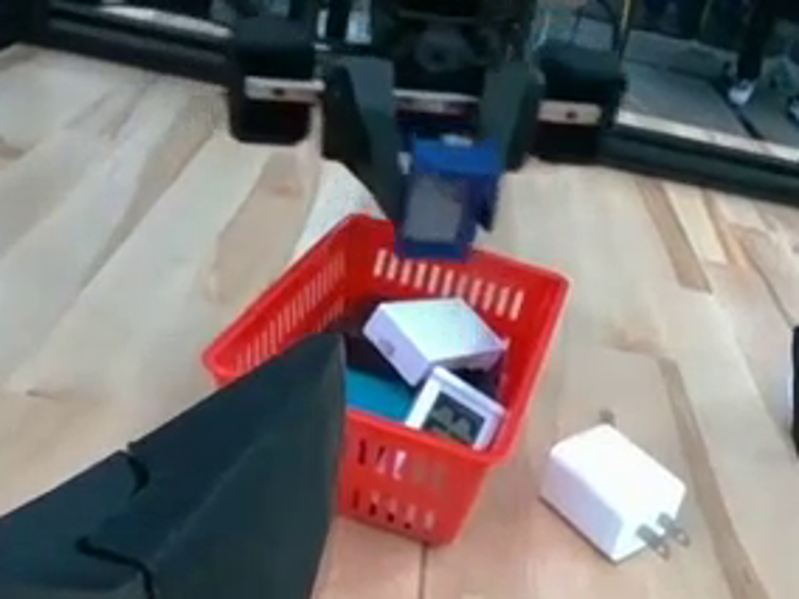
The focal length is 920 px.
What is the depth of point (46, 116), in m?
0.612
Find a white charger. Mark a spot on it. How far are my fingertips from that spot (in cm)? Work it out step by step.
Where the fingertips would meet: pixel (589, 378), depth ≈ 10.9 cm
White charger: pixel (609, 487), depth ≈ 35.4 cm
Forward = object depth - fingertip depth = 35.4 - 10.9 = 24.5 cm
Right of the fingertips ≈ 3.2 cm
Down from the fingertips ≈ 8.4 cm
Straight-line distance = √(forward² + right² + down²) = √(24.5² + 3.2² + 8.4²) = 26.1 cm
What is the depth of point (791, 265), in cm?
67.2
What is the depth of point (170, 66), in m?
0.742
